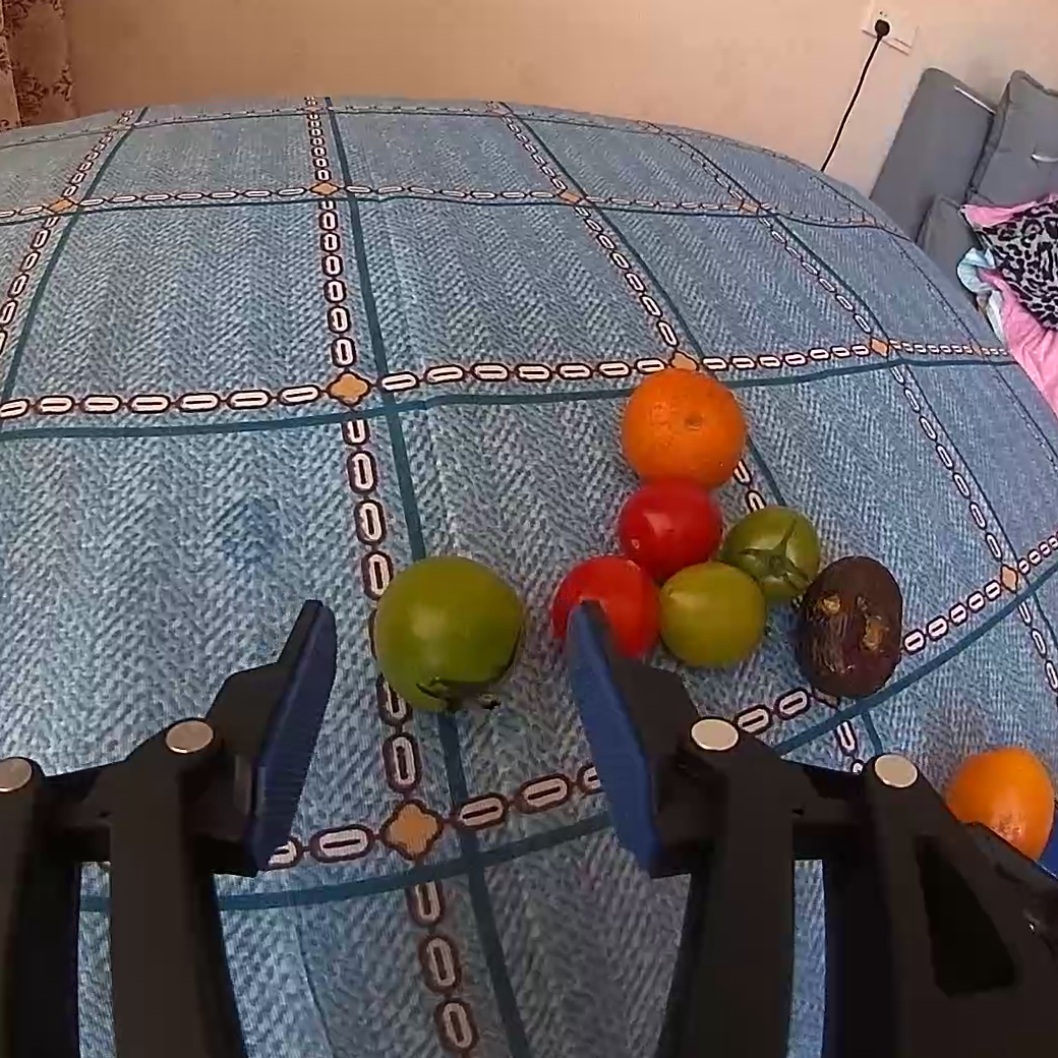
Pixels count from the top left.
What does the large green tomato @ (450,645) measure across (centimeters)? Answer: 3
In this image, which is closer: the large green tomato @ (450,645) or the dark wrinkled fruit @ (851,625)? Answer: large green tomato
